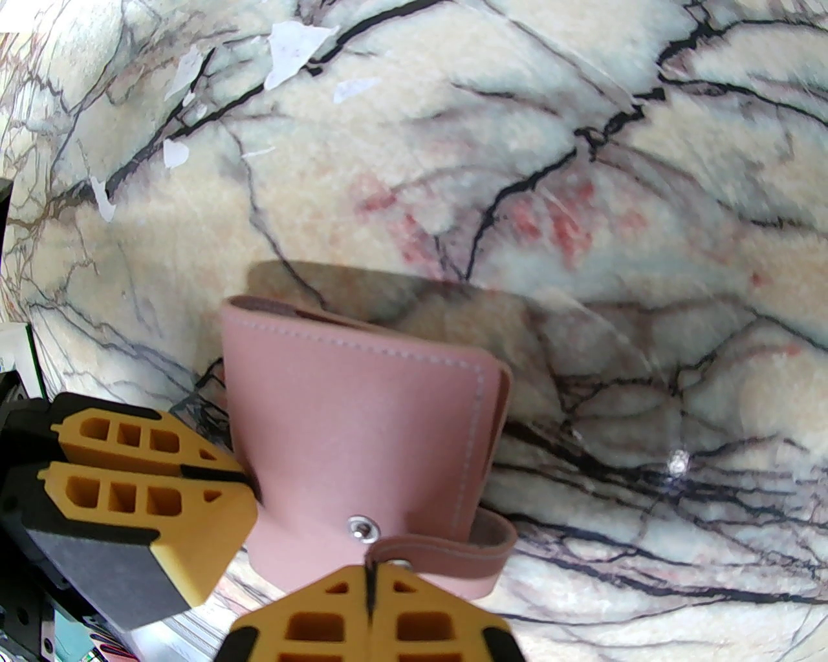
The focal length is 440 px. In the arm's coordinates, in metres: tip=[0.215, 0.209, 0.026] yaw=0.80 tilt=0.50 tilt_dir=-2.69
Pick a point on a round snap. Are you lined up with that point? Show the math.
Round snap: at (360, 528)
Going straight down, the gripper lands at: (391, 539)
Offset right in the image ≈ -0.011 m
Offset up in the image ≈ -0.005 m, ignoring height (the point only appears above the landing spot because of the viewpoint)
Image right, in the arm's axes = (cos(yaw), sin(yaw)) = (cos(0.80), sin(0.80)) = (0.697, 0.717)
Image up, in the arm's axes = (-sin(yaw), cos(yaw)) = (-0.717, 0.697)
Move = offset right × image right + offset up × image up = -0.011 × (0.697, 0.717) + (-0.005) × (-0.717, 0.697) = (-0.004, -0.011) m
Goal = tip + move = (0.215, 0.209) + (-0.004, -0.011) = (0.211, 0.198) m
Distance to move = √((-0.004)² + (-0.011)²) = 0.012 m
Lined up (within 0.02 m)? 0.012 < 0.02, so yes
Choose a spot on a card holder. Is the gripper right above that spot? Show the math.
Card holder: at (348, 414)
Going straight down, the gripper lands at: (391, 539)
Offset right in the image ≈ -0.014 m
Offset up in the image ≈ 0.028 m
Image right, in the arm's axes = (cos(yaw), sin(yaw)) = (cos(0.80), sin(0.80)) = (0.697, 0.717)
Image up, in the arm's axes = (-sin(yaw), cos(yaw)) = (-0.717, 0.697)
Move = offset right × image right + offset up × image up = -0.014 × (0.697, 0.717) + 0.028 × (-0.717, 0.697) = (-0.030, 0.009) m
Goal = tip + move = (0.215, 0.209) + (-0.030, 0.009) = (0.185, 0.218) m
Distance to move = √((-0.030)² + 0.009²) = 0.031 m
Lined up (within 0.02 m)? 0.031 ≥ 0.02, so no
